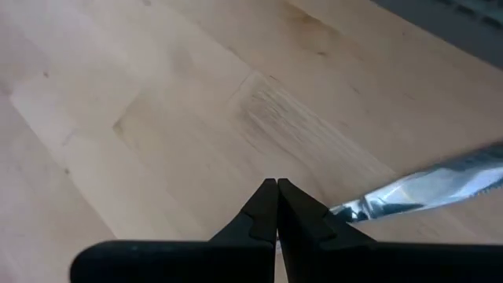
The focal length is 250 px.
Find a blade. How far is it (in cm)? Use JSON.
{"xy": [460, 178], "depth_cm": 12.6}
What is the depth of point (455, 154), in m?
0.13
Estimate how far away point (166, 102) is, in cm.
17.6
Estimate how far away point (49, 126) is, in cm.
19.8
